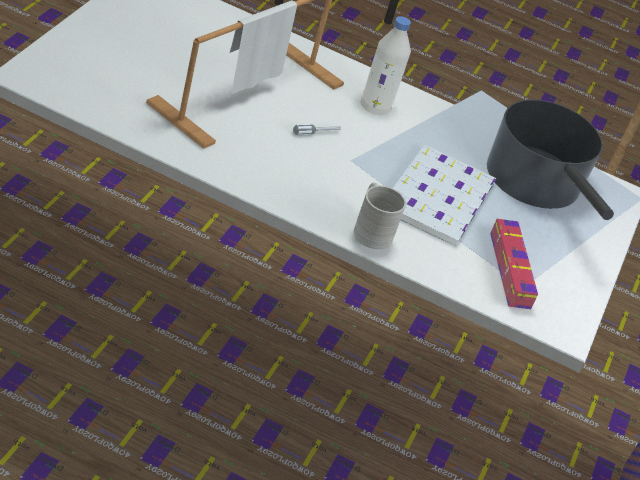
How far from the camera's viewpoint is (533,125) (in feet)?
8.319

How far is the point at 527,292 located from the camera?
85.46 inches

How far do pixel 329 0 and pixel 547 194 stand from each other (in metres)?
0.575

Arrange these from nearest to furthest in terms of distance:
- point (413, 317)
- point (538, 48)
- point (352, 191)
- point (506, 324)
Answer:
point (506, 324), point (352, 191), point (413, 317), point (538, 48)

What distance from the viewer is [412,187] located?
2.355 metres

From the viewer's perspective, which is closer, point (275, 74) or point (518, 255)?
point (518, 255)

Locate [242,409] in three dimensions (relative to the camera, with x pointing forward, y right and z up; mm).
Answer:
(2851, -176, -384)

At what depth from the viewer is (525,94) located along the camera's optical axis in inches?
162.66

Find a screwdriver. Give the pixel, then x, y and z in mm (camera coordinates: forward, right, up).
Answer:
(311, 129), at (2418, -16, 212)

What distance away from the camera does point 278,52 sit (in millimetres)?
2444

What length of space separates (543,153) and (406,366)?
746 mm

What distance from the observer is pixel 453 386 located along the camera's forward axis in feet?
10.041

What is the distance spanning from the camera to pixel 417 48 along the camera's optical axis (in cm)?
418.8

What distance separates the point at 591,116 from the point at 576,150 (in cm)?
166.5

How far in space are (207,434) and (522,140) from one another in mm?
938

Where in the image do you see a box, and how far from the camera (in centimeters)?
(513,264), 221.8 centimeters

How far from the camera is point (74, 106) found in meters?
2.325

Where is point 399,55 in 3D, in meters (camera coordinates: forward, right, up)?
(2.444, 0.154, 0.358)

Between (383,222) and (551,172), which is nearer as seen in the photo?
(383,222)
